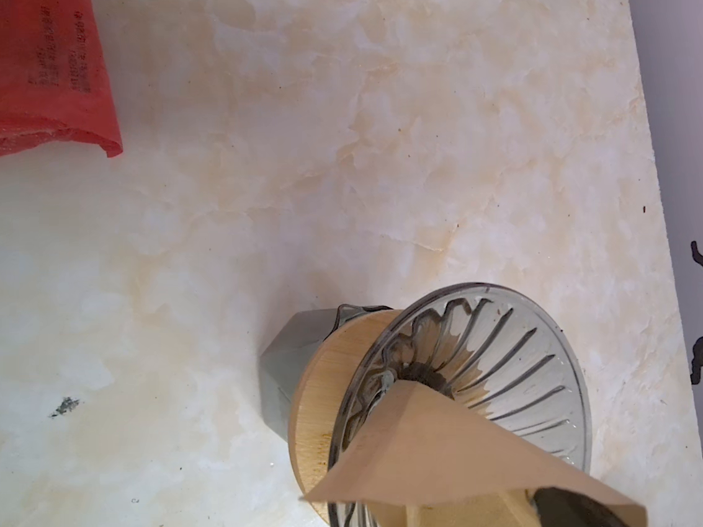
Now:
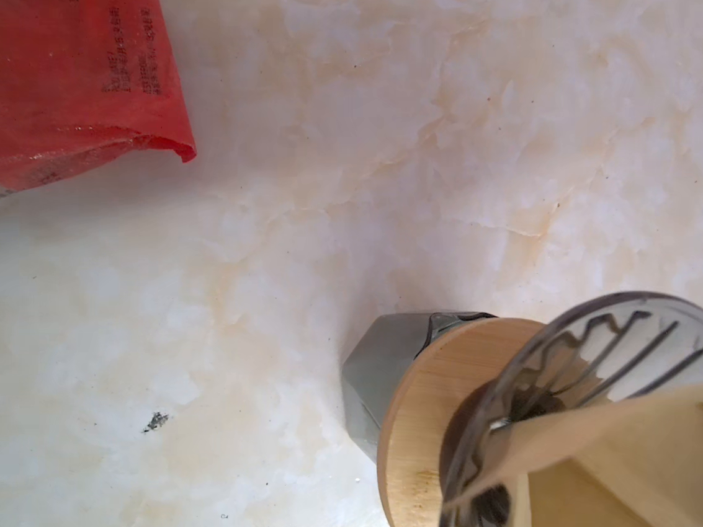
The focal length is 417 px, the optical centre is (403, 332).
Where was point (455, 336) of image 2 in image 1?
[357, 322]
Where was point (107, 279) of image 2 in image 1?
[19, 263]
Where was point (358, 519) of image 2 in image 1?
[271, 502]
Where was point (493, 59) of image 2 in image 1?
[404, 96]
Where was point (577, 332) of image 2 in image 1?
[440, 309]
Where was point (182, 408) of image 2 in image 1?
[94, 394]
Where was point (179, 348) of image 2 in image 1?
[94, 335]
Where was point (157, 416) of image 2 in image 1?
[67, 401]
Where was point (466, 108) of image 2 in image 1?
[380, 135]
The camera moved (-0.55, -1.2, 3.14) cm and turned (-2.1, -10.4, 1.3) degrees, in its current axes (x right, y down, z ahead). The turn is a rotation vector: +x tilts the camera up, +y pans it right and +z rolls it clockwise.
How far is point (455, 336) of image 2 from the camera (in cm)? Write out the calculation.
Same point in image 1: (357, 322)
Lens distortion: small
Corrected for the turn = (357, 322) rotated by (2.1, 10.4, -1.3) degrees = (433, 307)
Disparity in y = 307 - 336 = -29 px
Pixels from centre = 307 - 332 = -25 px
Depth = (focal length * move down - pixels from centre * move ahead) / disparity = (417 * (-1.2) - (-25) * 3.14) / (-29) = (-500.4 - (-78.5)) / (-29) = -421.9 / (-29) = 14.5 cm
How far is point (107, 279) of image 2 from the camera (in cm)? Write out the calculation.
Same point in image 1: (19, 263)
Lens distortion: small
Corrected for the turn = (19, 263) rotated by (2.1, 10.4, -1.3) degrees = (137, 264)
Disparity in x = 137 - 107 = 30 px
Pixels from centre = 137 - 403 = -266 px
Depth = (focal length * move right - pixels from centre * move ahead) / disparity = (417 * (-0.55) - (-266) * 3.14) / 30 = (-229.35 - (-835.24)) / 30 = 605.89 / 30 = 20.2 cm
